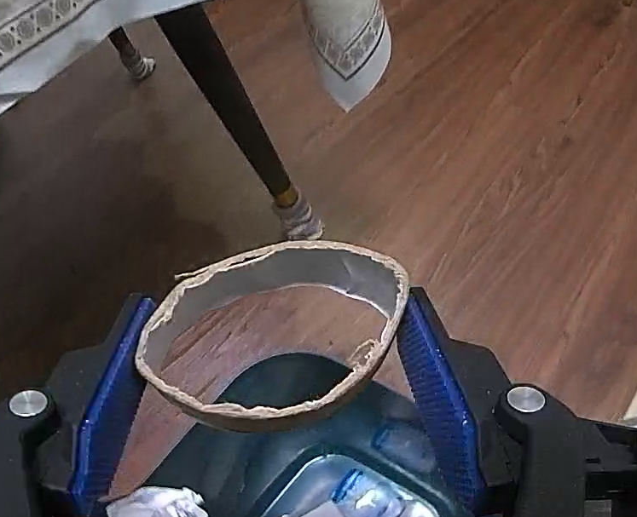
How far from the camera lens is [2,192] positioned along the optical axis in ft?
2.814

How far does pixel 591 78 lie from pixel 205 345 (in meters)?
0.799

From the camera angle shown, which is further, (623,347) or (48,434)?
(623,347)

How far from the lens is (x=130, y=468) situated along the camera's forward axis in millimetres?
585

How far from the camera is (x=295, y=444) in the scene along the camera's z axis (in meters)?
0.547

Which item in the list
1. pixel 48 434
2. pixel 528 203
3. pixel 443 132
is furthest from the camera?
pixel 443 132

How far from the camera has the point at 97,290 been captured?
72.6 centimetres

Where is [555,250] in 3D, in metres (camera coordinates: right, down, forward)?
(0.328, 0.000, 0.675)

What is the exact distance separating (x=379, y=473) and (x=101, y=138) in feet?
2.455

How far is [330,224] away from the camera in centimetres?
74.6

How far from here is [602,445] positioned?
0.234 feet

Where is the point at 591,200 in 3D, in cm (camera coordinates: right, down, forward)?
(40.9, -7.0, 70.6)

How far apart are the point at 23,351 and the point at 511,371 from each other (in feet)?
2.186

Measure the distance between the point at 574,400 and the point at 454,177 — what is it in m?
0.371

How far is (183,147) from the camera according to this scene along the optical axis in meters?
0.858

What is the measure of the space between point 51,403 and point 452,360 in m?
0.068

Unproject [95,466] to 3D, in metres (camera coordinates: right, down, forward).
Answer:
(-0.032, 0.033, 0.070)

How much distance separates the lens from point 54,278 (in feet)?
2.445

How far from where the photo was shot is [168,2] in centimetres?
29.8

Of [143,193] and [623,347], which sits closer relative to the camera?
[623,347]

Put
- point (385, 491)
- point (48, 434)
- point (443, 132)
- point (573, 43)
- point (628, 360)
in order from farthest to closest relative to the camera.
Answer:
point (573, 43)
point (443, 132)
point (628, 360)
point (385, 491)
point (48, 434)

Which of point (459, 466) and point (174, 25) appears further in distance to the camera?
point (174, 25)

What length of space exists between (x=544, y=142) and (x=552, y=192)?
3.98 inches
